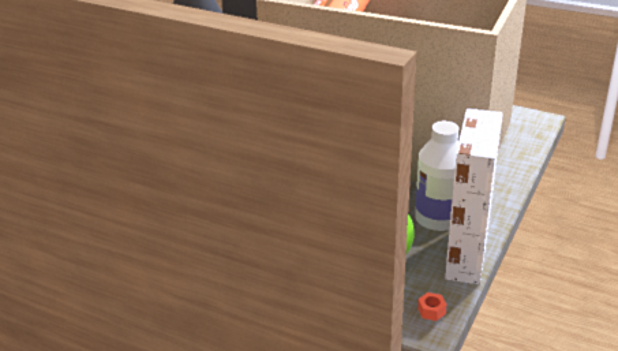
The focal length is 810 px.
the box @ x=472, y=195 camera depth (centimeters) ... 81.8
less depth (the bottle @ x=437, y=176 vs the spot at pixel x=517, y=116) ... bottle @ x=437, y=176
the spot at pixel x=483, y=129 → the bottle @ x=437, y=176 length (centimeters) ... 10.6
